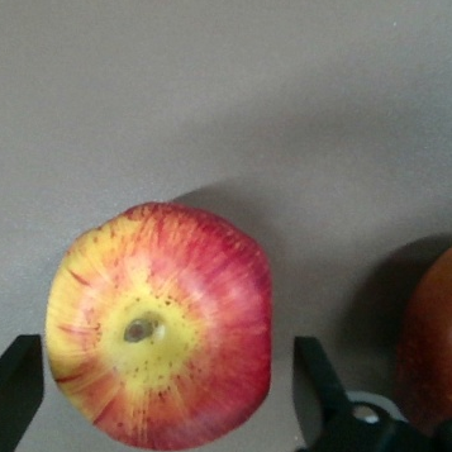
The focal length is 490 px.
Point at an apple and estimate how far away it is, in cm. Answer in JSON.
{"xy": [158, 341], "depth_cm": 13.2}
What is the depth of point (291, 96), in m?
0.189
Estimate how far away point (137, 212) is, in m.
0.139
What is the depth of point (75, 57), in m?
0.202
